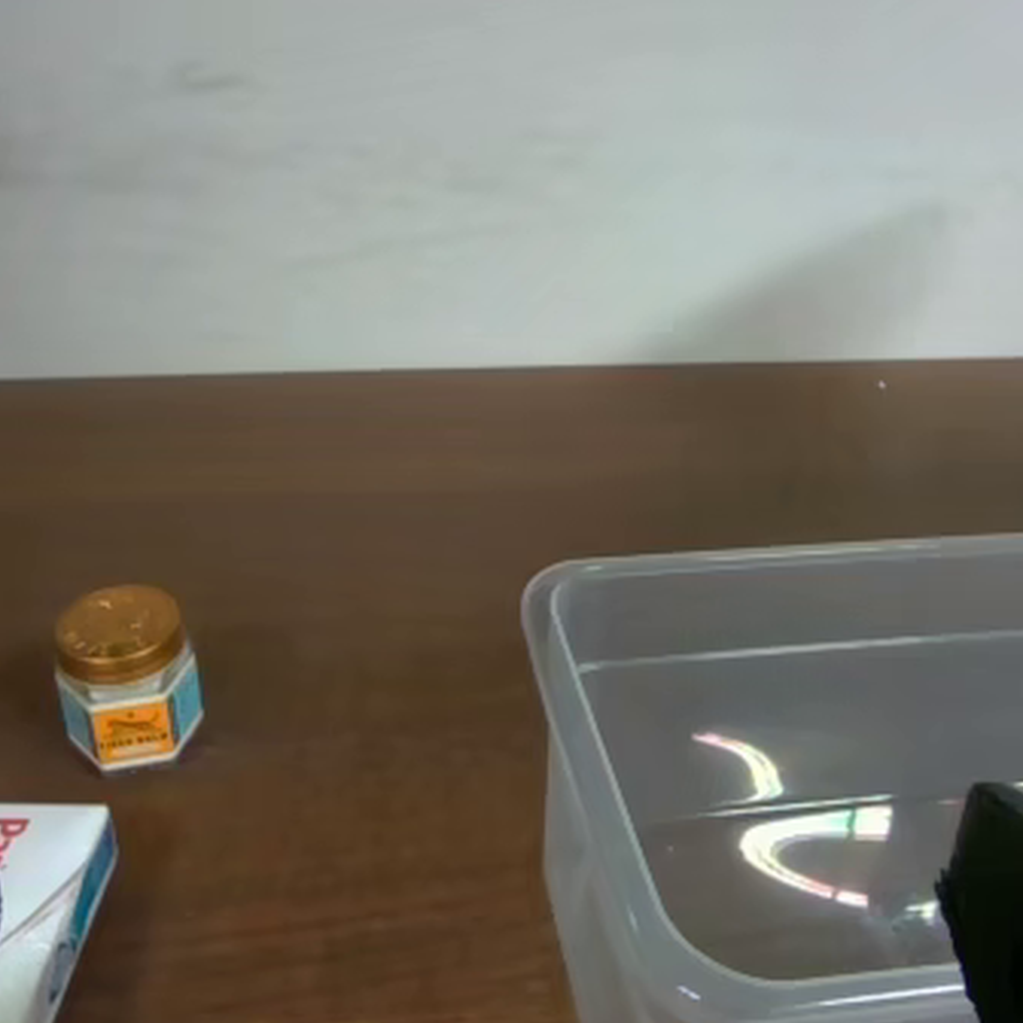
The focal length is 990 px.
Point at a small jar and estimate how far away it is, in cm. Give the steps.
Pixel: (129, 677)
Opposite edges: (112, 590), (141, 764)
Size in the image = √((141 - 112)² + (764 - 590)²) = 176 px
Physical size ≈ 5.7 cm
Depth = focal length × physical size / size in the image = 990 × 5.7 / 176 = 32.1 cm
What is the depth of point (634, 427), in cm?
57.0
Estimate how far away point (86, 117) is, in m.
0.531
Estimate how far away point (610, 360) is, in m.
0.649
